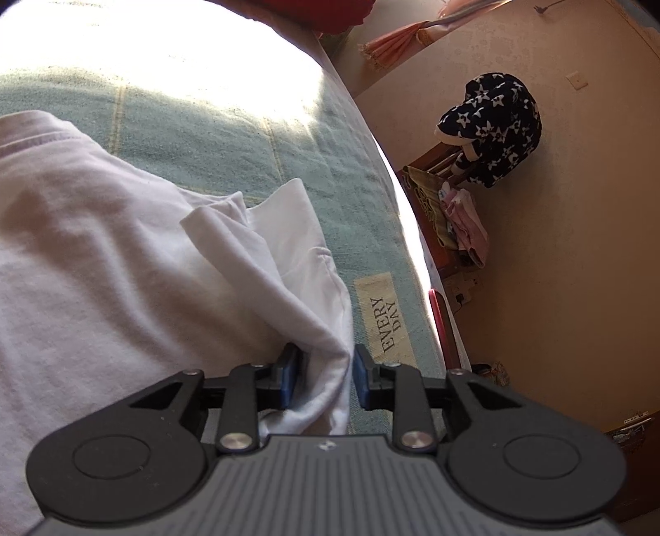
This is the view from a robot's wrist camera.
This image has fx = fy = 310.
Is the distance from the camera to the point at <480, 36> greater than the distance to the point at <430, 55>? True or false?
False
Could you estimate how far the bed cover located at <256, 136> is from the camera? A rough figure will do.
11 inches
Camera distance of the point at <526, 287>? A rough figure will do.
45 inches
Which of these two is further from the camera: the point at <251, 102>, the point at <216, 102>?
The point at <251, 102>
